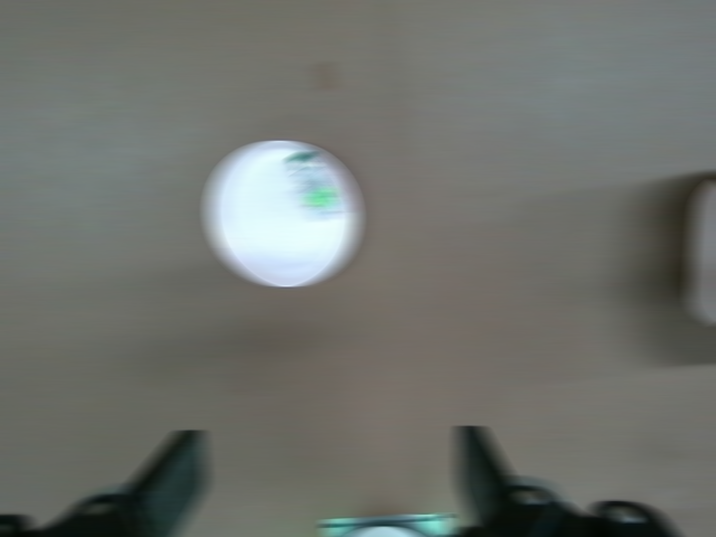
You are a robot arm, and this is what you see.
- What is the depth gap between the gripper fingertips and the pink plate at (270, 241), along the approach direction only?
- 41.4 cm
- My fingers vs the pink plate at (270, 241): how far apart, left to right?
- 11.1 cm to the left
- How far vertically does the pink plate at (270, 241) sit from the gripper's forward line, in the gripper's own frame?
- 6.8 cm up
